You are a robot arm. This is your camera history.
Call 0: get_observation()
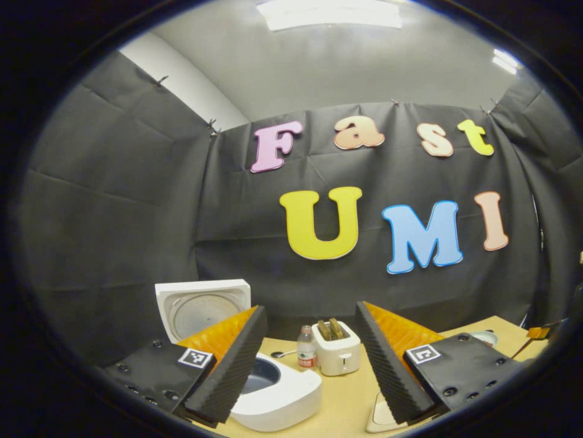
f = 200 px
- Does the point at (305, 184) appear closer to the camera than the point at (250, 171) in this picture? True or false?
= true
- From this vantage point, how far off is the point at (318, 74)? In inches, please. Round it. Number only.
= 75
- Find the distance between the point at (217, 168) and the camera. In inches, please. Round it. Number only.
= 44
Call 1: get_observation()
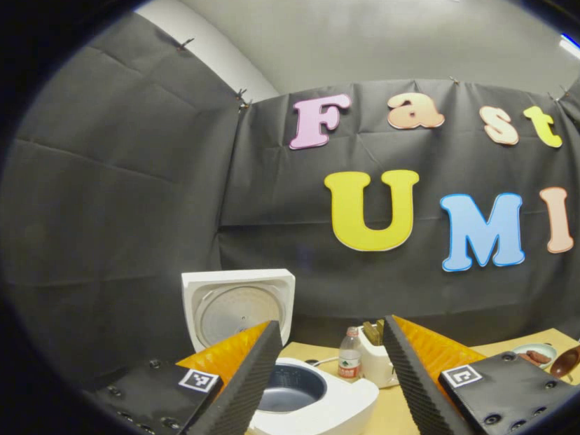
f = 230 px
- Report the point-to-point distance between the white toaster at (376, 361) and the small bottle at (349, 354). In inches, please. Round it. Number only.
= 3
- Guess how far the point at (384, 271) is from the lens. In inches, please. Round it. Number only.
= 28
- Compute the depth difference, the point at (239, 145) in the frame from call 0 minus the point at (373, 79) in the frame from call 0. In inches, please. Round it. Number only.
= -21
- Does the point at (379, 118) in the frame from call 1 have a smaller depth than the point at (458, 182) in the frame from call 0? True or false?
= false
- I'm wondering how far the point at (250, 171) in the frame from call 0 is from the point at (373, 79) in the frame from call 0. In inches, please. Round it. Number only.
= 85
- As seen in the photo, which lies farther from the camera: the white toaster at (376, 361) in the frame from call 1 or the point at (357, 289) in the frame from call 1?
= point at (357, 289) in the frame from call 1
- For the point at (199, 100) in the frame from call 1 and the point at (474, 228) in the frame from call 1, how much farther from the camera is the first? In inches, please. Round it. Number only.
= 14
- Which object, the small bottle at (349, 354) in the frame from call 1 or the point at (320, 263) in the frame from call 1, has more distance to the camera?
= point at (320, 263) in the frame from call 1
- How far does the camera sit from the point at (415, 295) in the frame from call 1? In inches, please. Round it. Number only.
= 26
